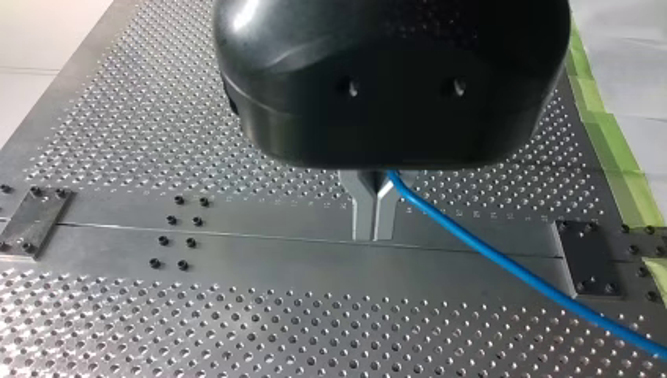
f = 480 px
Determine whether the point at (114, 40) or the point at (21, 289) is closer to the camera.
the point at (21, 289)
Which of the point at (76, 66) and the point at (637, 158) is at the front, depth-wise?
the point at (637, 158)
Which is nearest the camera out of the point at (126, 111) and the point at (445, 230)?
the point at (445, 230)
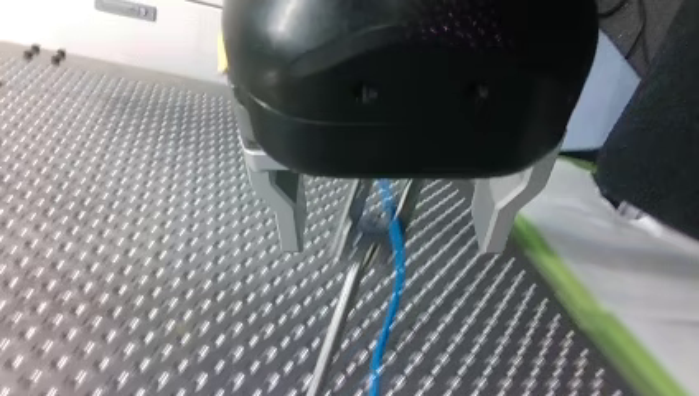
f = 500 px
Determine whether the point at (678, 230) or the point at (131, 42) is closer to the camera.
the point at (678, 230)
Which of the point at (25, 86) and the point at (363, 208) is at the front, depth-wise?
the point at (363, 208)
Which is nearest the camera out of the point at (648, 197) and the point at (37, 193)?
the point at (37, 193)
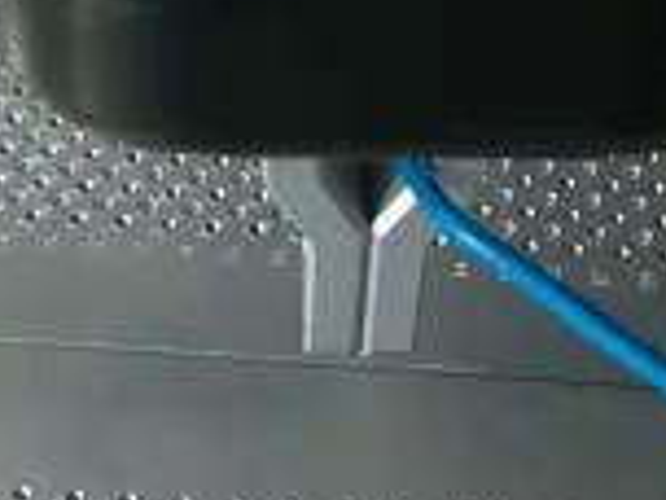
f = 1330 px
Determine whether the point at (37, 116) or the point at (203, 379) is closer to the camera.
the point at (203, 379)
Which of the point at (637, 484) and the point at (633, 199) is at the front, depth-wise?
the point at (637, 484)
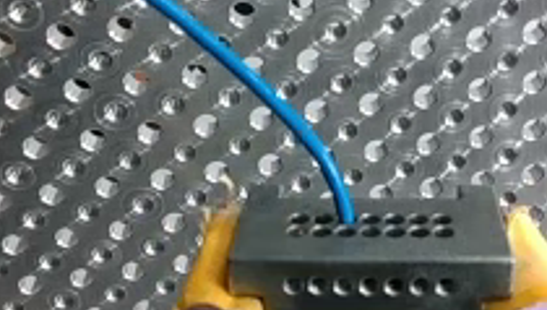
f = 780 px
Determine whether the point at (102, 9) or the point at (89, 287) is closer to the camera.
the point at (102, 9)
